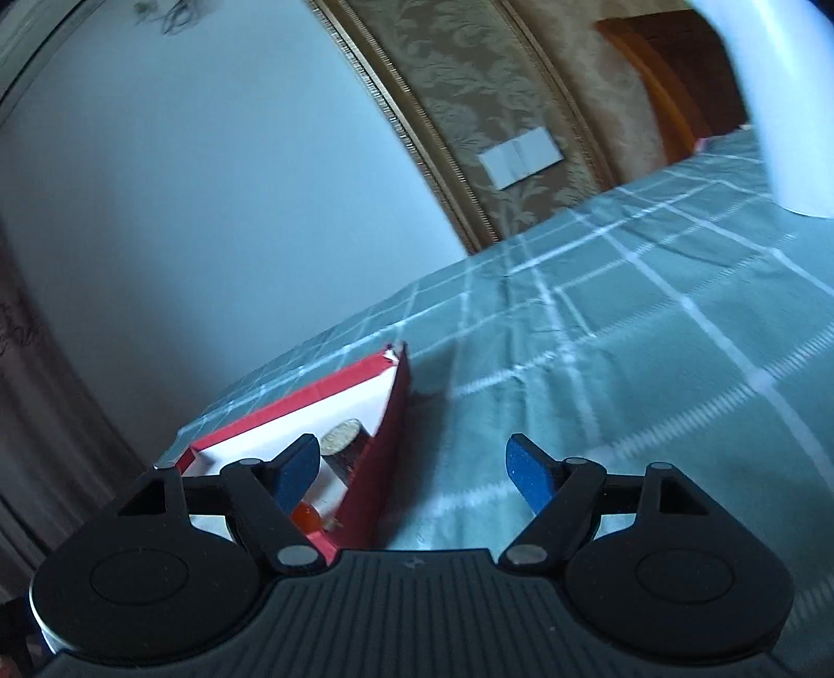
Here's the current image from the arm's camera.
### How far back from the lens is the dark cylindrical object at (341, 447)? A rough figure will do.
roughly 226 mm

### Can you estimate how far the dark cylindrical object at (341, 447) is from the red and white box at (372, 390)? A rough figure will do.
roughly 117 mm

